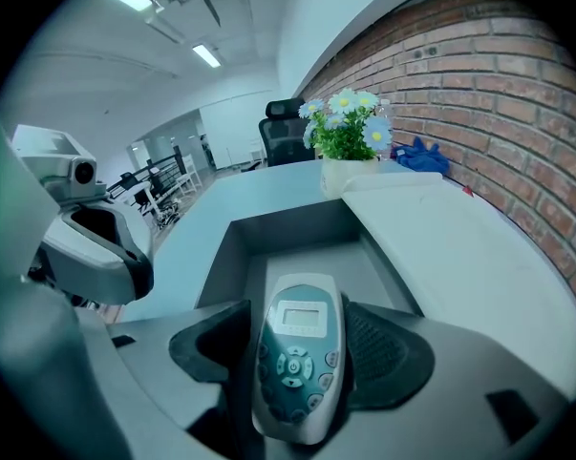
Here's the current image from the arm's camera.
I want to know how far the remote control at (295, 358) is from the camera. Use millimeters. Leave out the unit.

63

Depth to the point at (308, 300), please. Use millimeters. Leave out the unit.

86

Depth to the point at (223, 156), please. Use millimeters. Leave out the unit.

4023

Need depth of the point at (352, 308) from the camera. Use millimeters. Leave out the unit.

73

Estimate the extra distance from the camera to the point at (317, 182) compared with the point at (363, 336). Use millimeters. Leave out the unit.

295

